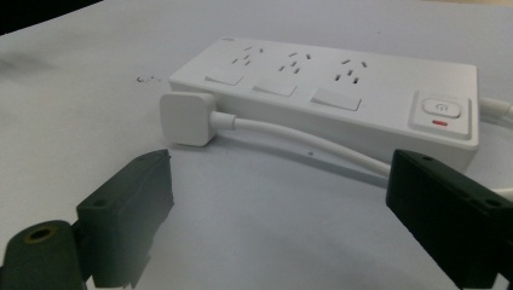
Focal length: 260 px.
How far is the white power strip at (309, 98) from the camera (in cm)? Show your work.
True span ≈ 20.7 cm
Edges: (170, 82), (478, 119)
Span in the image = sqrt((478 - 170)^2 + (119 - 82)^2) = 310 px
Distance from the camera = focal length * true span / span in the image = 260 * 20.7 / 310 = 17.4 cm
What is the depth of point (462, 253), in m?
0.066
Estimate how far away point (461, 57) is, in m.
0.234
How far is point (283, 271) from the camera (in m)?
0.119
